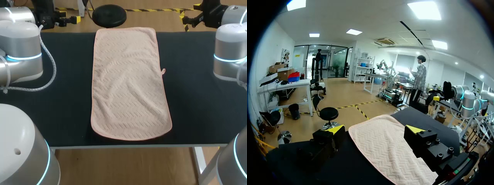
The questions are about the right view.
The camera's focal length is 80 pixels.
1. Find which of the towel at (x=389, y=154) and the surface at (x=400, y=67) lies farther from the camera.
The surface at (x=400, y=67)
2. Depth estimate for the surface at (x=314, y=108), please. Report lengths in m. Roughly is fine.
1.65 metres
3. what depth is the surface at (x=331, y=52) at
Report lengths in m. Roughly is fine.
4.07 metres
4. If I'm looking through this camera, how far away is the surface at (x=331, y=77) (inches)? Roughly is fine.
187 inches
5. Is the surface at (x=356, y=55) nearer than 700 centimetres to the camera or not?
Yes
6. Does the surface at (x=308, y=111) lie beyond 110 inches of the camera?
No
